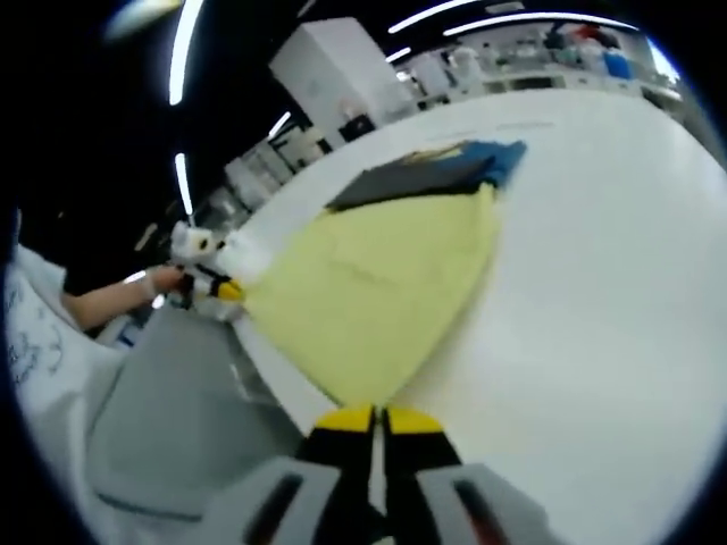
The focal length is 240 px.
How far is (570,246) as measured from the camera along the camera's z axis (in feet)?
0.43

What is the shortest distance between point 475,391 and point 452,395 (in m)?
0.01

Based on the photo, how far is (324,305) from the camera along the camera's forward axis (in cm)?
23.0

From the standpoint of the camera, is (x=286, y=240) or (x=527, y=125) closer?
(x=527, y=125)

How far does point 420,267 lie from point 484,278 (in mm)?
54

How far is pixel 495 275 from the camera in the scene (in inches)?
6.24

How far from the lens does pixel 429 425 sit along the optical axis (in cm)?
9.0

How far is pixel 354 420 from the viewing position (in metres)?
0.09

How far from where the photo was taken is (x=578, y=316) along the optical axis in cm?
10.4

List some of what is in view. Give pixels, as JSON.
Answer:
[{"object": "grey chair", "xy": [170, 399]}]

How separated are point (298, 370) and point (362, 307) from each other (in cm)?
8.5

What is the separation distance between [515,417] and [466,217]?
0.602ft

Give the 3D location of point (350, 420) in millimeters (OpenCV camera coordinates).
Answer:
(-10, 56, 94)

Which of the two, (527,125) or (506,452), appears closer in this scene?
(506,452)

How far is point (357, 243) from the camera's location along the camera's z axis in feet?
0.94

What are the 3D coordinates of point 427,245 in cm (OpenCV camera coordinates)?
(4.9, -4.3, 21.0)

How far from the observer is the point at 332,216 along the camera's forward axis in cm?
41.6

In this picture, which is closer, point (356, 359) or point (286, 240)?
point (356, 359)
